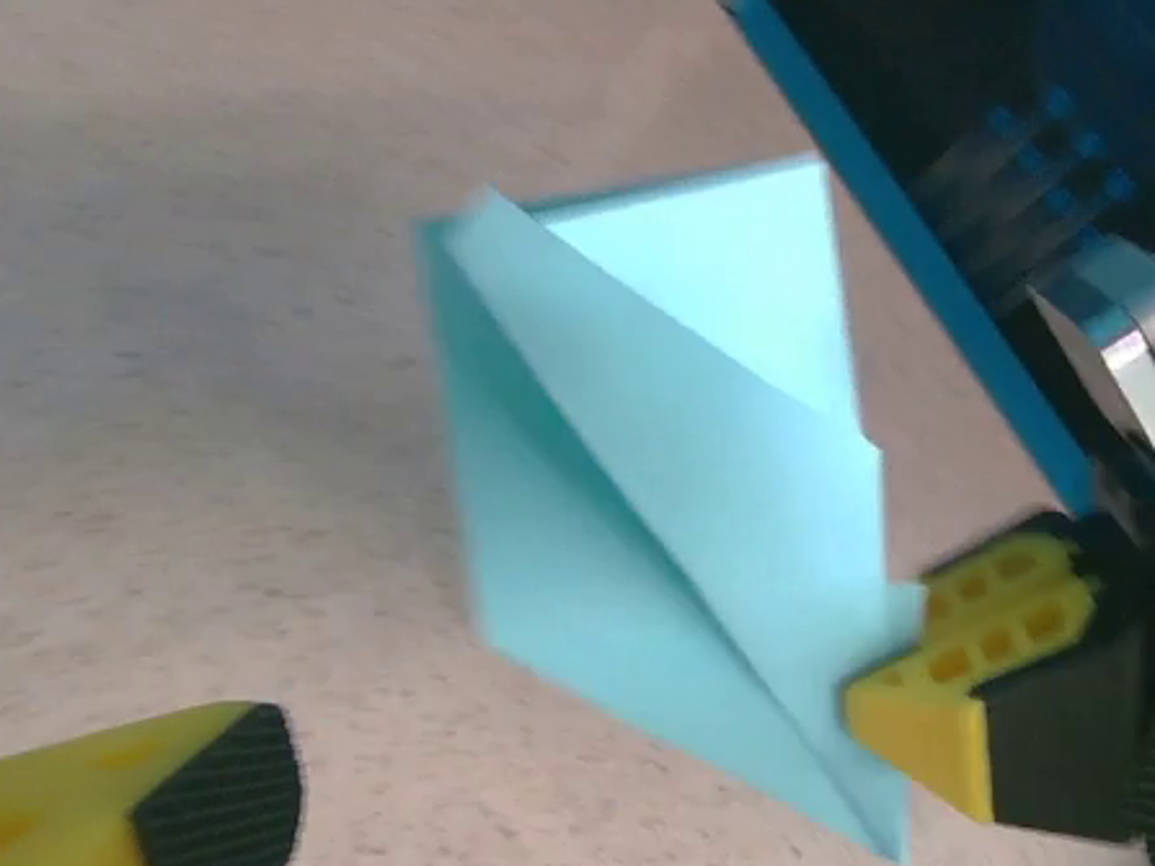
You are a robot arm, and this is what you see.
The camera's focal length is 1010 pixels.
Question: Can you tell whether the paper is broader than 7 cm? Answer yes or no.
Answer: Yes

Question: How far does the paper lie from the point of view of this shot (centimeters)? Number only.
Answer: 20.2

